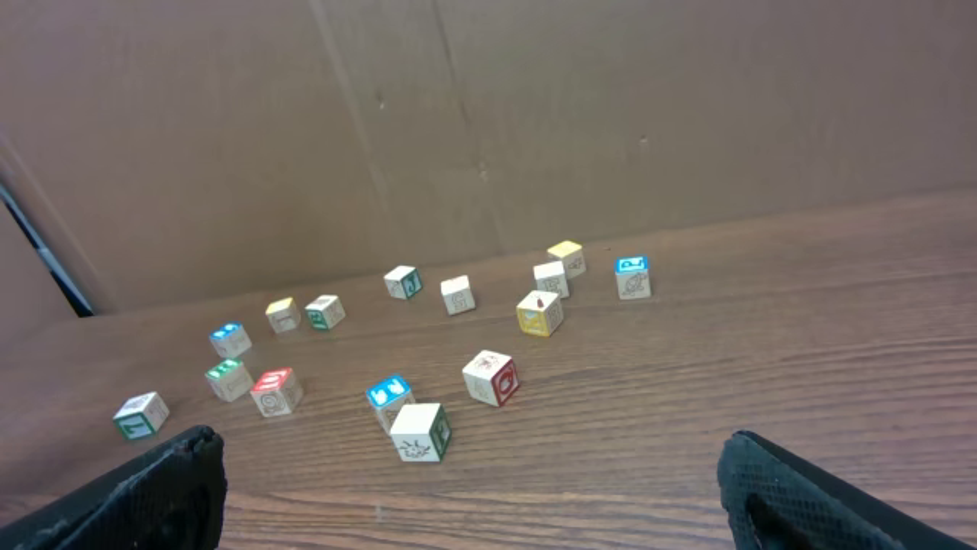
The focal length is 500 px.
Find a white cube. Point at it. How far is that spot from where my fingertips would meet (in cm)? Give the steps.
Where the fingertips would meet: at (482, 454), depth ≈ 9.5 cm
White cube: at (141, 417), depth ≈ 47.3 cm
Ahead = object depth − fingertip depth = 47.3 − 9.5 = 37.8 cm
Right of the fingertips ≈ -33.1 cm
Down from the fingertips ≈ 10.5 cm
Straight-line distance = √(ahead² + right² + down²) = √(37.8² + (-33.1)² + 10.5²) = 51.3 cm
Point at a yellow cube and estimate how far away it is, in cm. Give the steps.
Position in the image: (541, 307)
Edge pixels: (518, 313), (562, 313)
Apparent span = 562 − 518 = 44 px
Actual span ≈ 4.1 cm
Depth = focal length × actual span ÷ apparent span = 500 × 4.1 ÷ 44 = 46.6 cm
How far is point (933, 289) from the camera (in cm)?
37.8
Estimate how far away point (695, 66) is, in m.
0.511
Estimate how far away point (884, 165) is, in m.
0.515
